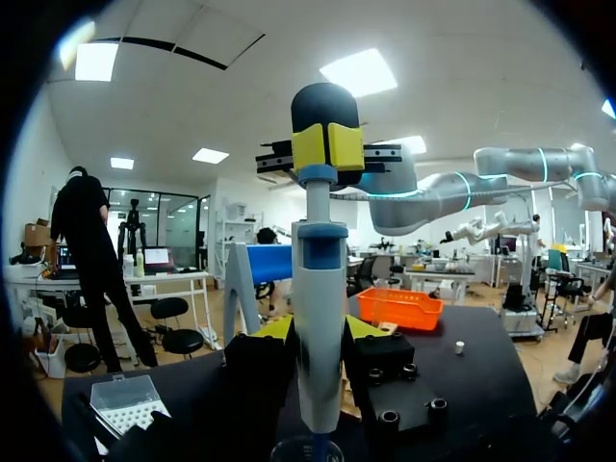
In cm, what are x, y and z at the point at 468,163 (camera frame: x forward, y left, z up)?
(287.3, -283.6, 147.0)

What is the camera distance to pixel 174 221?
4646 mm

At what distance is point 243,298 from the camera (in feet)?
0.984

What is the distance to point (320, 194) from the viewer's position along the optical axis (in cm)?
10.2

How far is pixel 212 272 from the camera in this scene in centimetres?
445.8

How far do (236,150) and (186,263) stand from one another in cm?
365.3

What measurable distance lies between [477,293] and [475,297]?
0.431 m

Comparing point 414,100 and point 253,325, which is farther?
point 414,100

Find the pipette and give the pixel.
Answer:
[320,290]

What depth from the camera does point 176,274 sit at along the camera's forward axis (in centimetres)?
138.5

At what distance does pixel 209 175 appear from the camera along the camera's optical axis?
14.093 feet

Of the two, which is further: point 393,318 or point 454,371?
point 393,318

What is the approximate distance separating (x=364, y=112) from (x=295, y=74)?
1.031 m

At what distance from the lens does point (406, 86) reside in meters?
1.539

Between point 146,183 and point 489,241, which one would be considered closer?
point 489,241

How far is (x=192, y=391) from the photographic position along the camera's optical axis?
24.3cm

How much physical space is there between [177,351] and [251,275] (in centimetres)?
115.3

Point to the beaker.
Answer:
(305, 449)

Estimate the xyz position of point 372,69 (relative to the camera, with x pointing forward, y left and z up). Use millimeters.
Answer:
(1314, -501, 1553)
